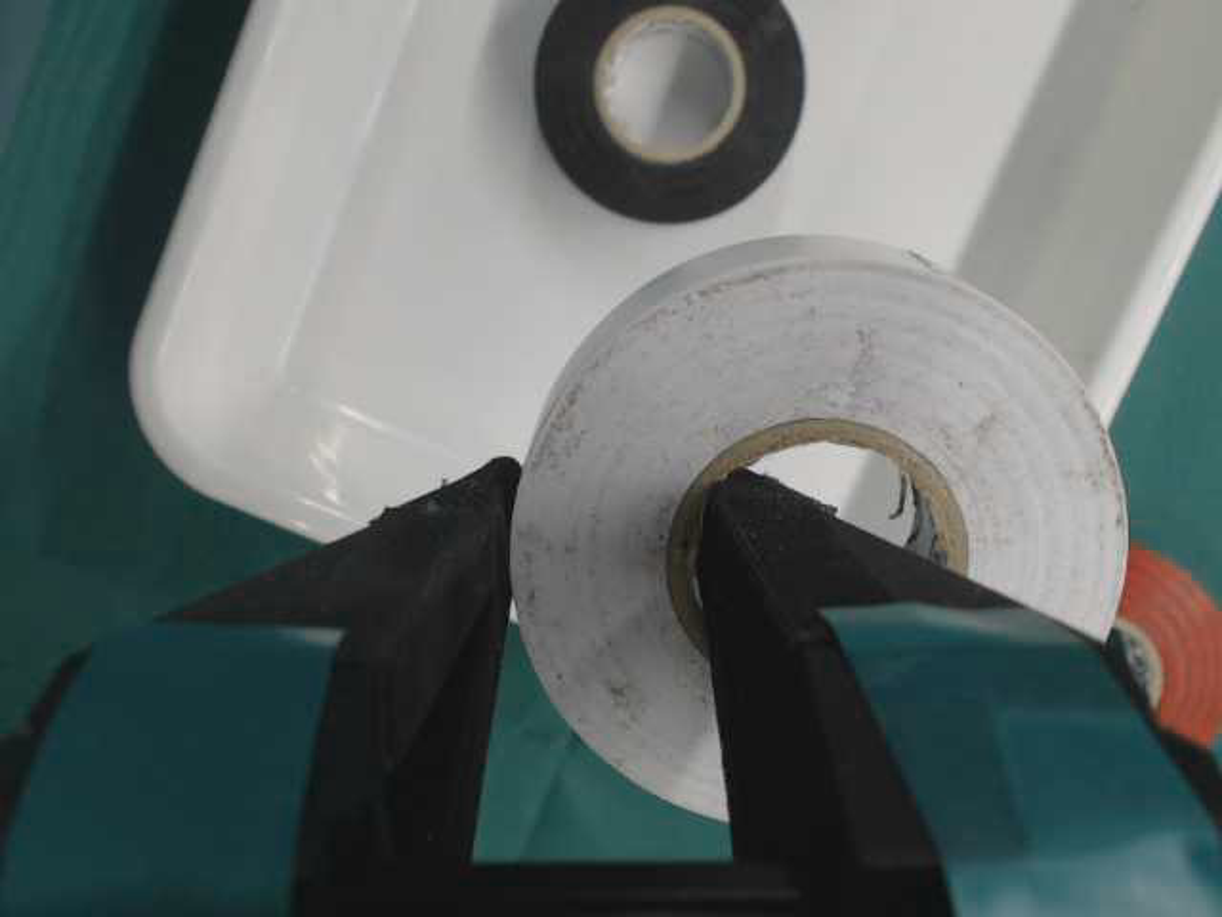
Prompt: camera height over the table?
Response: 33.1 centimetres

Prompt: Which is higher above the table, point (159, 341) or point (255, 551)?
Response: Point (159, 341)

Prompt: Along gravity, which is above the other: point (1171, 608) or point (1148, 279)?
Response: Point (1148, 279)

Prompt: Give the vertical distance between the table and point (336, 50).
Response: 1.6 centimetres

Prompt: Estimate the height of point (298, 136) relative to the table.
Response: 1.9 centimetres

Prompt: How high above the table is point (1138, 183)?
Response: 2.3 centimetres

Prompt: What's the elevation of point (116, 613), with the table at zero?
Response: 0.0 centimetres

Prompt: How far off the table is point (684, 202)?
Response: 2.0 centimetres

